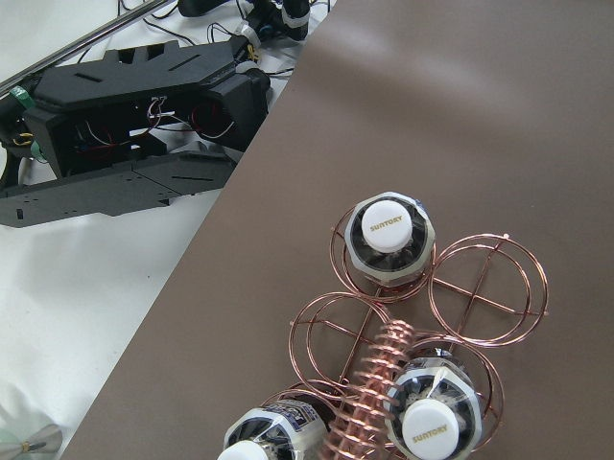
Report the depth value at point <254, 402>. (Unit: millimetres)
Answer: 480
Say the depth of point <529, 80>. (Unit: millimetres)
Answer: 474
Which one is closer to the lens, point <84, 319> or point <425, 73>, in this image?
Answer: point <425, 73>
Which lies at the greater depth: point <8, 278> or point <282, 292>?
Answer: point <8, 278>
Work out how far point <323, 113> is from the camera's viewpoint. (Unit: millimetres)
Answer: 523
